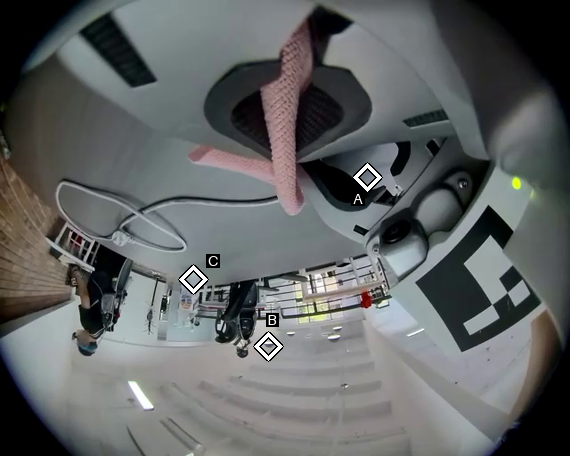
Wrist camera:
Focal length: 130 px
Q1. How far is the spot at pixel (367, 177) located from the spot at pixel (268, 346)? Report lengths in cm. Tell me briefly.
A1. About 567.5 cm, straight-line.

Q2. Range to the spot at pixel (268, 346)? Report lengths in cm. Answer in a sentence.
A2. The depth is 386.0 cm.

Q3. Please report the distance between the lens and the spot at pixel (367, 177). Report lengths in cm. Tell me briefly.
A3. About 17.0 cm.

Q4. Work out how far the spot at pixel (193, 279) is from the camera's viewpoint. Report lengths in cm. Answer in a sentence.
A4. I'd estimate 43.5 cm.

